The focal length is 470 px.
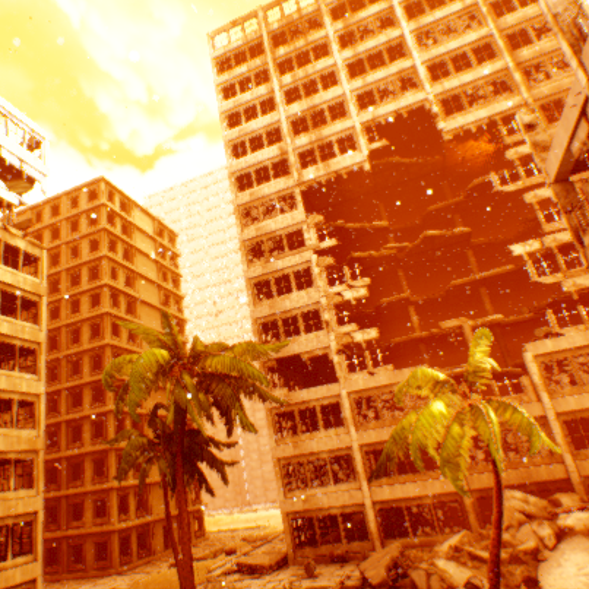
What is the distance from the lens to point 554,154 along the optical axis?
50.5 feet

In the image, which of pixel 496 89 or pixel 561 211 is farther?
pixel 496 89

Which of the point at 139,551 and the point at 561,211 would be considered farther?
the point at 139,551

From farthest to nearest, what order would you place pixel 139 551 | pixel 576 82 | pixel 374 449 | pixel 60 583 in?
pixel 139 551, pixel 60 583, pixel 374 449, pixel 576 82

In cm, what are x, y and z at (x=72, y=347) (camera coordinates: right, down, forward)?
(-2117, 495, 4218)

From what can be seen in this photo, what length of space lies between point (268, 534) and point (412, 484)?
22456 mm

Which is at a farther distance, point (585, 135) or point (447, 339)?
point (447, 339)

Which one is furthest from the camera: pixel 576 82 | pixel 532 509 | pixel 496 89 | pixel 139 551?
pixel 139 551

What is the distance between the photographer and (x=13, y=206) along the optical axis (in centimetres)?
2677

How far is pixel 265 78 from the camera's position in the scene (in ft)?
130

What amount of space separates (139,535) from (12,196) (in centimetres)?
3080

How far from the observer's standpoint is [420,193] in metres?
39.3

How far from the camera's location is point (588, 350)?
2613cm

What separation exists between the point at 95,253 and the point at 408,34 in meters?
33.1

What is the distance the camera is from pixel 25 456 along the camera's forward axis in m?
23.1

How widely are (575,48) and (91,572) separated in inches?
1674

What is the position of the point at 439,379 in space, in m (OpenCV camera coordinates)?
(4.71, 2.81, 16.39)

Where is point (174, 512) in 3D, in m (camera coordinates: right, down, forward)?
(-11.65, 20.75, 43.99)

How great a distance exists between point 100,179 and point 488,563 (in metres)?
46.2

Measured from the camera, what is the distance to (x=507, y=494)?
933 inches

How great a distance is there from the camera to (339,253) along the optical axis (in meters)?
40.0

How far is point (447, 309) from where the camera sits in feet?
129

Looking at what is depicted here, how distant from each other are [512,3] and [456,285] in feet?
63.3
